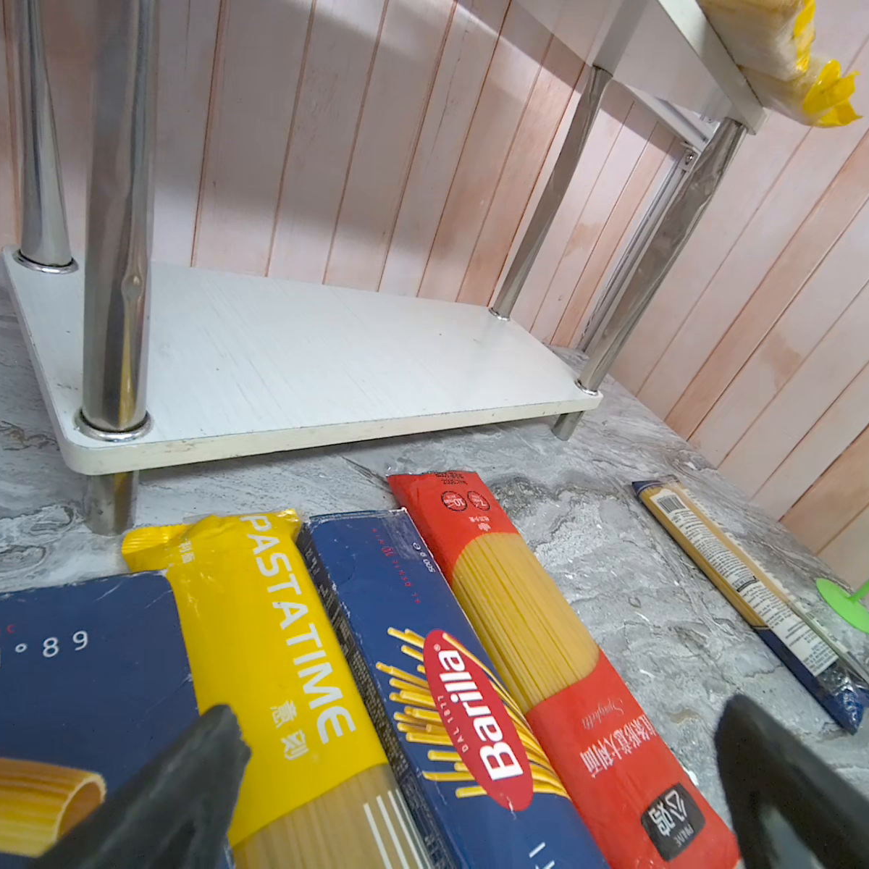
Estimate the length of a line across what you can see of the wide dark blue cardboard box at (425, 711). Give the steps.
Physical span ≈ 6.2 cm
Endpoints: (381, 737), (495, 673)
Span in the image = √((495 − 381)² + (737 − 673)²) = 131 px
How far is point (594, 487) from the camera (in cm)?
54.4
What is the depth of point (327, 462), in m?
0.38
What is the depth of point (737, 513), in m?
0.66
